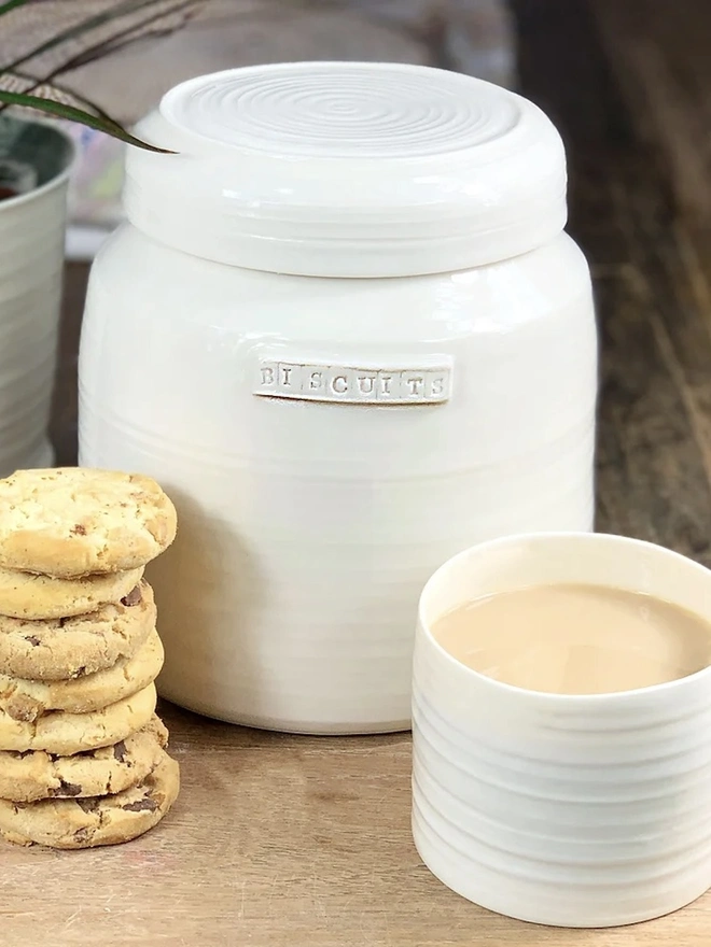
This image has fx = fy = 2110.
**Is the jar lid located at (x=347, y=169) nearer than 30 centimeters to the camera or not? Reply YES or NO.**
NO

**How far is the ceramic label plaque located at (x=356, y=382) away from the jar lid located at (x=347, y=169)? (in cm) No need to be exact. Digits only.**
7

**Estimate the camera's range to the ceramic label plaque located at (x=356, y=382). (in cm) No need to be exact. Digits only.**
66

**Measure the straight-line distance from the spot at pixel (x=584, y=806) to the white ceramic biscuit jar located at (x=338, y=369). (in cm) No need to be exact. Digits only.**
15

